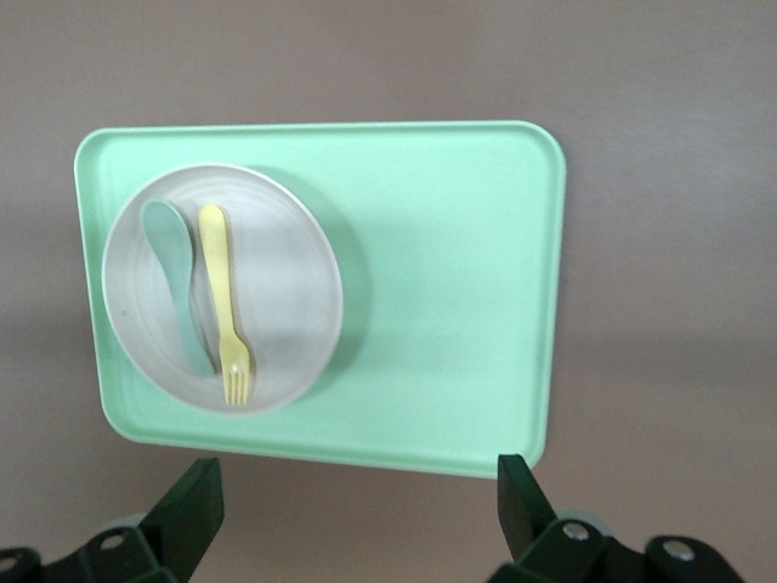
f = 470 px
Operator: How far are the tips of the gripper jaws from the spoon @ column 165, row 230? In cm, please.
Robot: 28 cm
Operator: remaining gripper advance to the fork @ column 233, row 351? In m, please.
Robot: 0.22 m
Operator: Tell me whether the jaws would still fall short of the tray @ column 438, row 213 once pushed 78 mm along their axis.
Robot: Yes
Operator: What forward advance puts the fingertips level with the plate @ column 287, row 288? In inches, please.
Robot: 8 in
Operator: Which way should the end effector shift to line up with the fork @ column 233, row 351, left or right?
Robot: Left
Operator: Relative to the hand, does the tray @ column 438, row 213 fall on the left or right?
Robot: Right
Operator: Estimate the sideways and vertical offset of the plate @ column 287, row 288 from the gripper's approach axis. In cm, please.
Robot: Left by 7 cm / up by 4 cm
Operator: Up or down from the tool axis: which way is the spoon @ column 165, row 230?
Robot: Up
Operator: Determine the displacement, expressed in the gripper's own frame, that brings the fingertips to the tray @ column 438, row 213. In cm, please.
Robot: Right by 5 cm / up by 10 cm / forward by 19 cm
